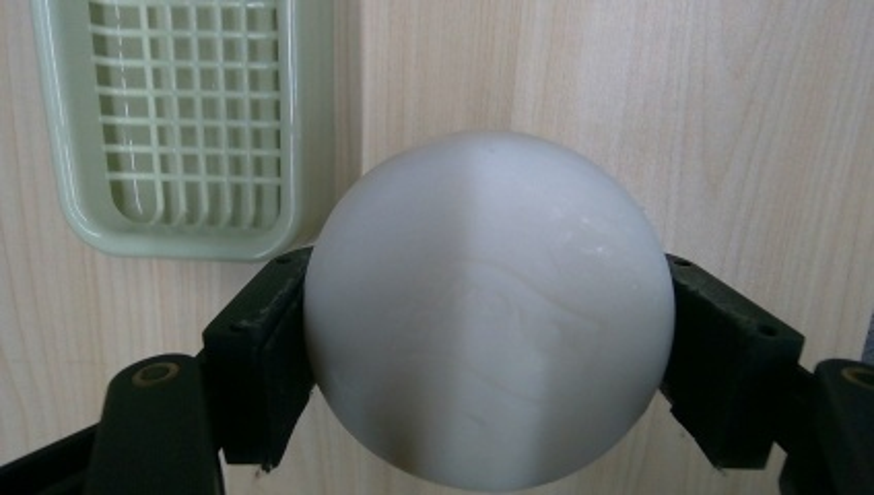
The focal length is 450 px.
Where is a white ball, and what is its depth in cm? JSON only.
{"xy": [489, 306], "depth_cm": 6.8}
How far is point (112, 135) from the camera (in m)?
0.158
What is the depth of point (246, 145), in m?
0.158
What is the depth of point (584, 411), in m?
0.071
